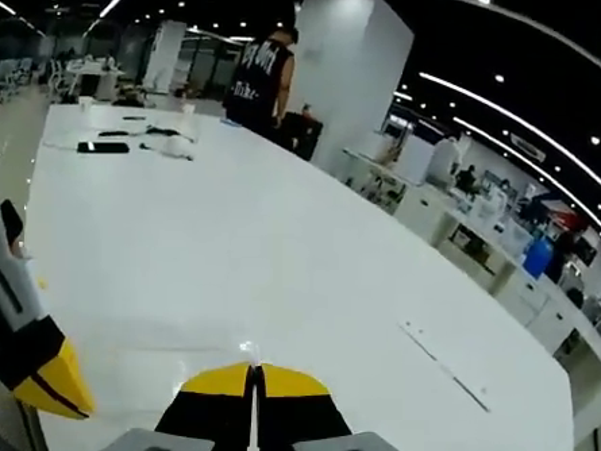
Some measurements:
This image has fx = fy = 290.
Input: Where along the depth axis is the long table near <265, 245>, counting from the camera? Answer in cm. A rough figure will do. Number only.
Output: 58
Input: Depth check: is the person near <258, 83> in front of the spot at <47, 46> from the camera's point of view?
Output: yep
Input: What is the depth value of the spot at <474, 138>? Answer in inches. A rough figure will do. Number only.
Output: 191
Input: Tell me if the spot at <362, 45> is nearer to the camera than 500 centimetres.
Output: yep
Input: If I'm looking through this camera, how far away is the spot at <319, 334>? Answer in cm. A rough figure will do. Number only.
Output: 42
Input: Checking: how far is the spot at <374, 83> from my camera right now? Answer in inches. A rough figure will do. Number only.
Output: 101
